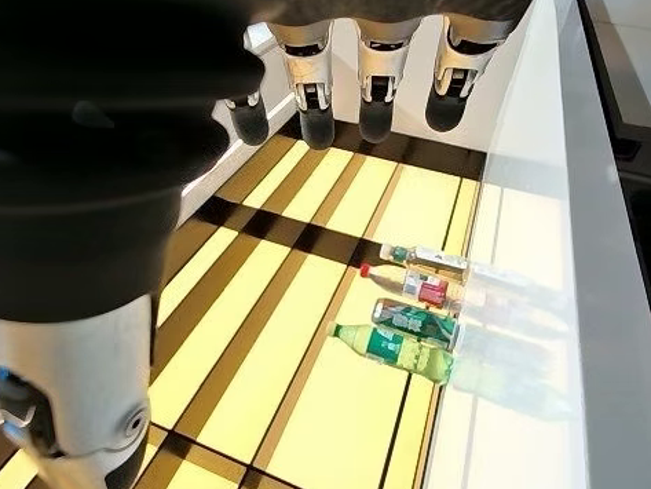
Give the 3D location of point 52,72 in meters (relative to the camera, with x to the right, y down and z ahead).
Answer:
(-0.034, -0.021, 0.053)

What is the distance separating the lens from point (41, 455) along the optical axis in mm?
71

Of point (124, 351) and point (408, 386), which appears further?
point (408, 386)

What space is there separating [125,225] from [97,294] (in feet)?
0.039

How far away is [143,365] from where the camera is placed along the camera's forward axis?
0.076 meters

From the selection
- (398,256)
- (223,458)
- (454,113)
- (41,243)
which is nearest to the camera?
(41,243)

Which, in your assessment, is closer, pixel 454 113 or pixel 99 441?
pixel 99 441

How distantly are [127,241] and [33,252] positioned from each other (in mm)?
12

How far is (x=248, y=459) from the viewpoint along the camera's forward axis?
798 millimetres

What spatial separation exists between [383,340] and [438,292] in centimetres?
17.6

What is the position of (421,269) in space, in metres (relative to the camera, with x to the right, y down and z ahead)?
(0.218, 0.056, 0.988)

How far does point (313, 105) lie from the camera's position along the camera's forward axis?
164mm

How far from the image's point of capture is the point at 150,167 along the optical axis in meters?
0.060

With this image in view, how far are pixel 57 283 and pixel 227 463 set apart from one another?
0.847 metres

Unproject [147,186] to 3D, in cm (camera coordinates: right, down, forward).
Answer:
(-2.5, -0.8, 6.1)

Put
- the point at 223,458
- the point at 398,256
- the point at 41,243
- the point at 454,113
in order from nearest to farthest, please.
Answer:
the point at 41,243, the point at 454,113, the point at 223,458, the point at 398,256

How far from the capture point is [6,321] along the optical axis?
63 millimetres

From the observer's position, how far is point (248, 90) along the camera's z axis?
0.071 m

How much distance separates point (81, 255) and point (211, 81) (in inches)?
1.23

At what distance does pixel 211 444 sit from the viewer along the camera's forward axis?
815 mm

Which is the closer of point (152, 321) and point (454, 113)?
point (152, 321)

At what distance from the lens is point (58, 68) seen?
5.4 centimetres

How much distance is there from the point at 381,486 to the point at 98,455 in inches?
32.13
